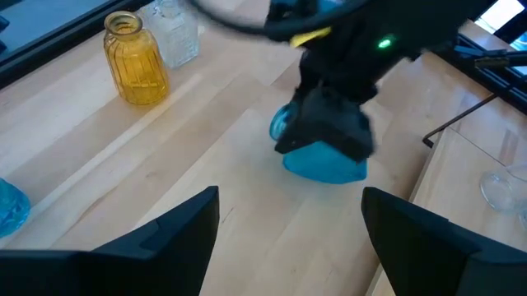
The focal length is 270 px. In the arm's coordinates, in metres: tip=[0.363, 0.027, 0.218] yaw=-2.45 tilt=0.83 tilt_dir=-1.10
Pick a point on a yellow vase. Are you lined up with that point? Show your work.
Yellow vase: pixel (130, 45)
Going straight down, the gripper lands at: (229, 251)
Offset right in the picture ~ -0.129 m
Offset up in the picture ~ 0.196 m
Picture right, in the arm's axes = (cos(yaw), sin(yaw)) = (cos(-2.45), sin(-2.45)) = (-0.770, -0.638)
Picture up, in the arm's axes = (-sin(yaw), cos(yaw)) = (0.638, -0.770)
Move = offset right * picture right + offset up * picture up = -0.129 * (-0.770, -0.638) + 0.196 * (0.638, -0.770) = (0.224, -0.069) m
Goal = tip + move = (0.363, 0.027) + (0.224, -0.069) = (0.587, -0.042) m
Length of the move = sqrt(0.224**2 + (-0.069)**2) = 0.234 m
Lined up (within 0.02 m)? 0.234 >= 0.02, so no
